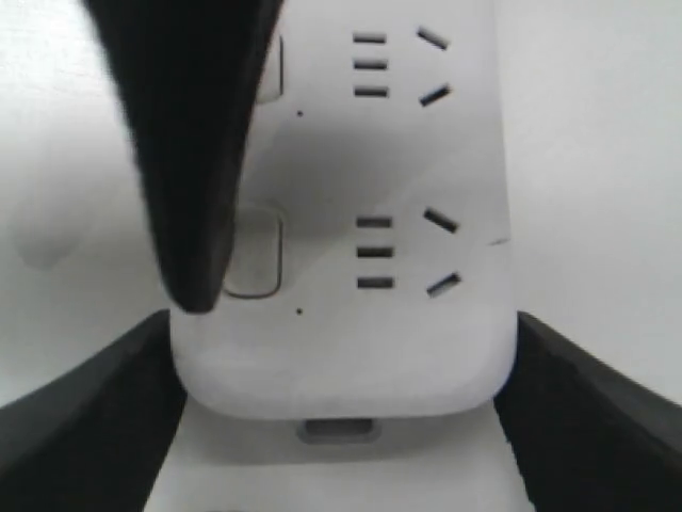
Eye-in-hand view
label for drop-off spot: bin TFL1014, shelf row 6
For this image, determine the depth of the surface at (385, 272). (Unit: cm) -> 10.1
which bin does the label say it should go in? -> bin TFL1014
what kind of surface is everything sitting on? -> a plain, pale whitish surface
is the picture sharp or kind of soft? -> a bit soft and blurry
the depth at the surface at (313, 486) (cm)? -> 11.9
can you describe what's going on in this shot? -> a white power strip with rounded corners is seen from above, with two sets of socket slots and square buttons beside them. a dark, blurry shape hangs down over its left side, and dark gripper fingers come in from the lower corners. the background is pale and mostly plain.
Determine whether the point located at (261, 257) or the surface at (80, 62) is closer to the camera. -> point located at (261, 257)
